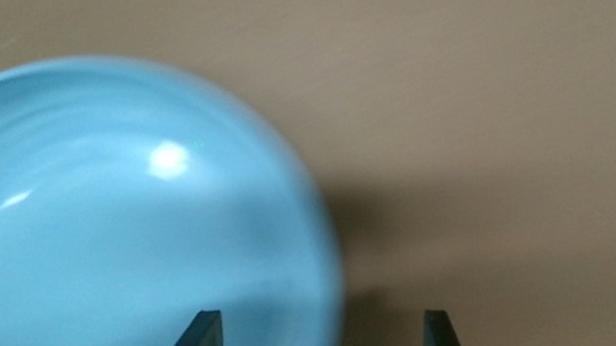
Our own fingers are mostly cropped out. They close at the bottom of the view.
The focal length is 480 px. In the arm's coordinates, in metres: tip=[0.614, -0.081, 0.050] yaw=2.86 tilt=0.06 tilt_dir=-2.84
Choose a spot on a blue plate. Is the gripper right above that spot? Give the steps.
Blue plate: pixel (102, 218)
Spot straight below the gripper: (323, 292)
Offset right in the picture ~ -0.097 m
Offset up in the picture ~ 0.031 m
Picture right, in the arm's axes = (cos(yaw), sin(yaw)) = (cos(2.86), sin(2.86)) = (-0.961, 0.278)
Picture up, in the arm's axes = (-sin(yaw), cos(yaw)) = (-0.278, -0.961)
Move = offset right * picture right + offset up * picture up = -0.097 * (-0.961, 0.278) + 0.031 * (-0.278, -0.961) = (0.085, -0.057) m
Target = tip + move = (0.614, -0.081) + (0.085, -0.057) = (0.699, -0.138) m
Distance to move = sqrt(0.085**2 + (-0.057)**2) = 0.102 m
Lined up (within 0.02 m)? 0.102 >= 0.02, so no
